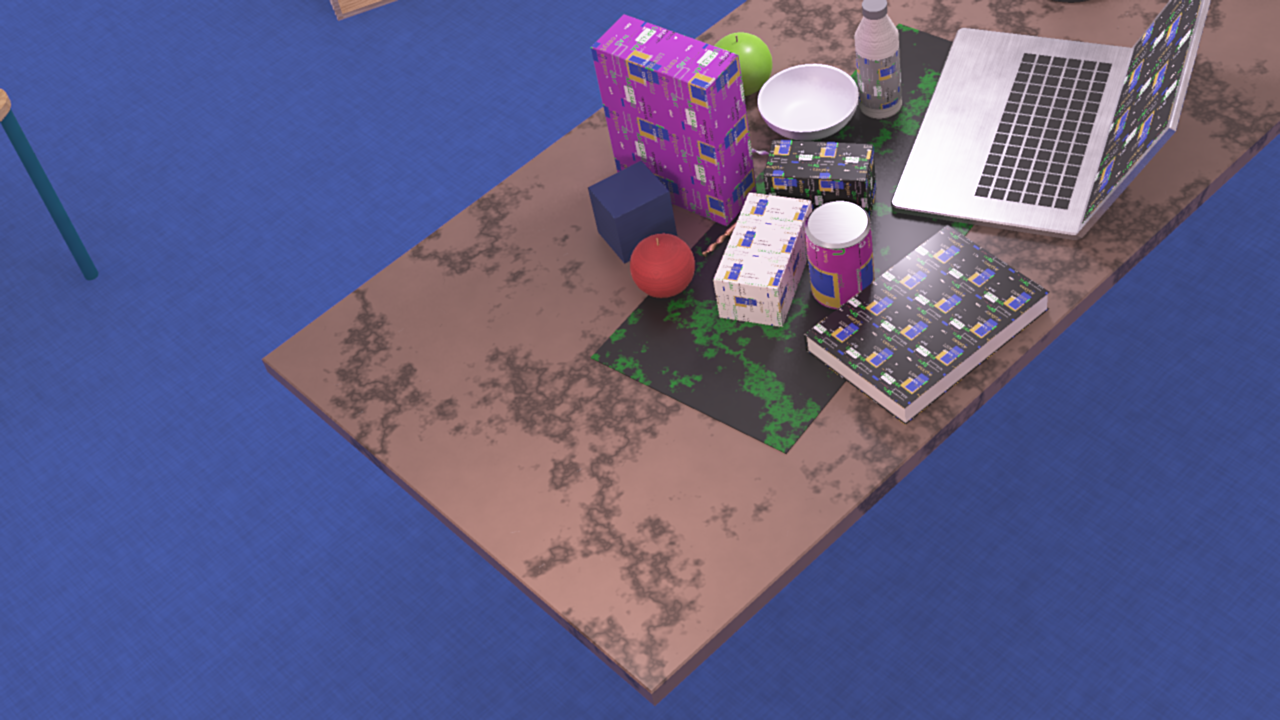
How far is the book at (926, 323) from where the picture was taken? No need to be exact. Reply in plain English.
I'd estimate 2.1 m.
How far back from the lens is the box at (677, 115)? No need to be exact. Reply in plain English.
2.1 m, roughly.
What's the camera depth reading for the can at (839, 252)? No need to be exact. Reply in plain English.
About 2.0 m from the camera.
